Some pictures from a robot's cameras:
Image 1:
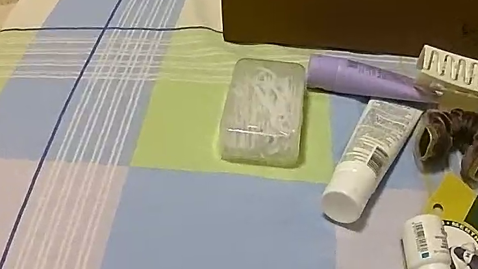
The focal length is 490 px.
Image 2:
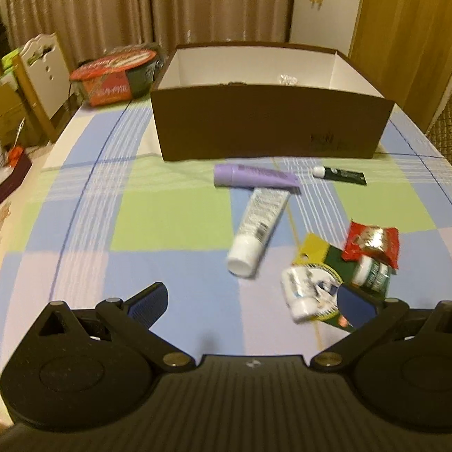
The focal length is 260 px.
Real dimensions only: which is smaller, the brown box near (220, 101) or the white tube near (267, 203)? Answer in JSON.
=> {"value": "white tube"}
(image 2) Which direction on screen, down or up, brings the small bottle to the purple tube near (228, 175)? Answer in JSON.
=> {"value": "up"}
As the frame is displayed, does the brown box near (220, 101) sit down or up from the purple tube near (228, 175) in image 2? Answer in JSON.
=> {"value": "up"}
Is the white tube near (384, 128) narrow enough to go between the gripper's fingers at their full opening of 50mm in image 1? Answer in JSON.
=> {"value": true}
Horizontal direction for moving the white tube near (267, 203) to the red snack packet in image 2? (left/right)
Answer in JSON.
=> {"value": "right"}
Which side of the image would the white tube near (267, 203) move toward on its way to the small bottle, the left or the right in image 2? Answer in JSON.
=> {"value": "right"}
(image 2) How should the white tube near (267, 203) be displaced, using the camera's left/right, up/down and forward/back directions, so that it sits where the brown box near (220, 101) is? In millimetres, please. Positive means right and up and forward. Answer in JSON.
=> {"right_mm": -57, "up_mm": 127, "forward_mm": -12}
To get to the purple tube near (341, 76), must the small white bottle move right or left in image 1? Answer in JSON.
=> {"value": "left"}
